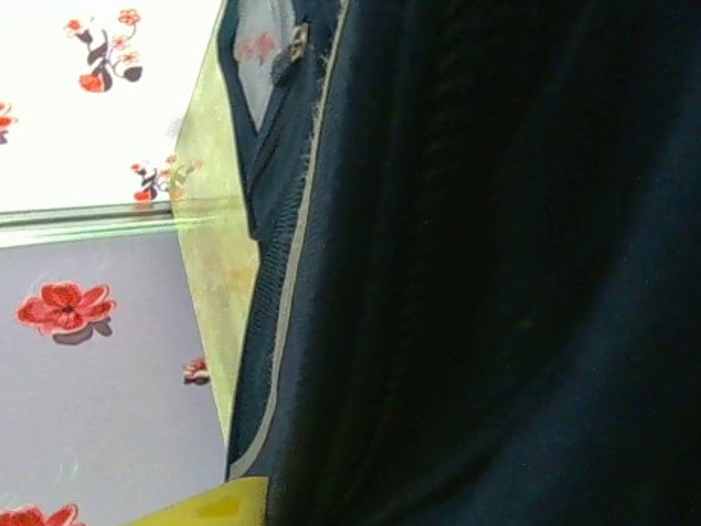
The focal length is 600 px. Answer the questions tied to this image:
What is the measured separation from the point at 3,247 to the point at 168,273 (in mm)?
213

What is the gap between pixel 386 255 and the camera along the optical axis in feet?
0.237

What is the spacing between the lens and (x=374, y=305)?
0.240 ft

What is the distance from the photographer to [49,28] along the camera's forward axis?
19.50 inches

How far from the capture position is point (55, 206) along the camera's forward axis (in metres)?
0.756

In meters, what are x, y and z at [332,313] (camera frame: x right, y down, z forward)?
(-0.002, 0.006, 0.073)

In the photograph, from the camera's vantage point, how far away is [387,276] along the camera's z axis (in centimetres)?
7.3

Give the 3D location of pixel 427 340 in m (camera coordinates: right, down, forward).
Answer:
(0.009, 0.010, 0.075)

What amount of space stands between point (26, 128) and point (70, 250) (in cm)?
21.3

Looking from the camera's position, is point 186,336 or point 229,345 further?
point 186,336

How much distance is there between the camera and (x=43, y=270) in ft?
2.449

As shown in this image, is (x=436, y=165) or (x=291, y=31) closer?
(x=436, y=165)

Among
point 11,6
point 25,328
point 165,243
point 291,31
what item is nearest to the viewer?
point 291,31

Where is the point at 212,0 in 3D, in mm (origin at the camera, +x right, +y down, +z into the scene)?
(-124, -236, 525)

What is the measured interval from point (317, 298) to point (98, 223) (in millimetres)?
794

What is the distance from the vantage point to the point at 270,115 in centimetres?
28.4

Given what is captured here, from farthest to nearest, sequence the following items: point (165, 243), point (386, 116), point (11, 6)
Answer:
point (165, 243)
point (11, 6)
point (386, 116)

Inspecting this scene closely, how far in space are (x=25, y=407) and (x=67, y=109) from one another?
0.355 meters

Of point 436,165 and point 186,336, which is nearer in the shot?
point 436,165

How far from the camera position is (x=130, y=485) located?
69.1cm

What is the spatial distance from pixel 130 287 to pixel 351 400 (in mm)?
773

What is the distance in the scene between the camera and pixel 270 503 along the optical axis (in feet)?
0.250

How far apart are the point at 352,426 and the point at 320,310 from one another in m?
0.016
